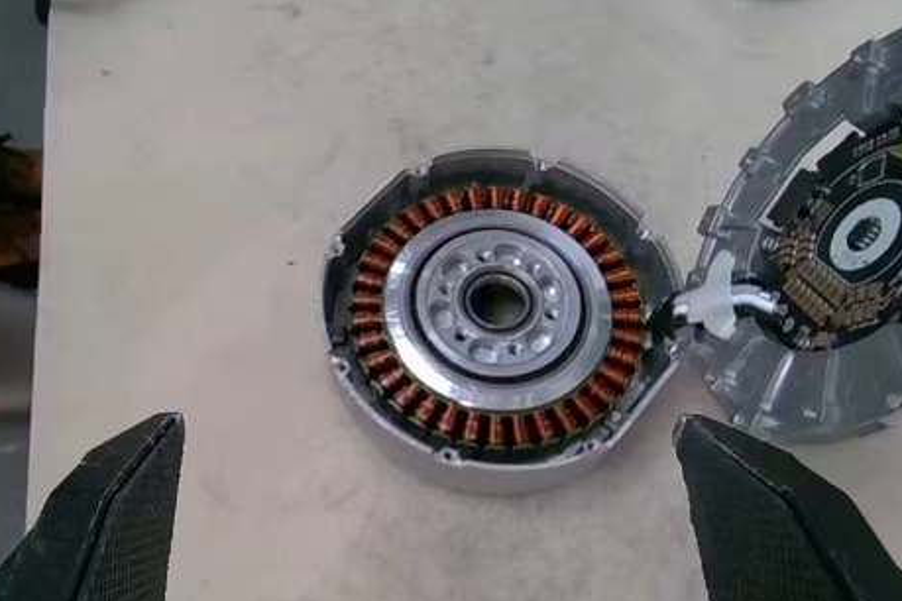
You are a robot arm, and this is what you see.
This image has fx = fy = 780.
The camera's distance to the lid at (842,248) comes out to one hundred fifty-seven millimetres.
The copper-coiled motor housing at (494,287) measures eighty-eight millimetres across.
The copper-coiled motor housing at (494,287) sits two hundred four millimetres from the camera.
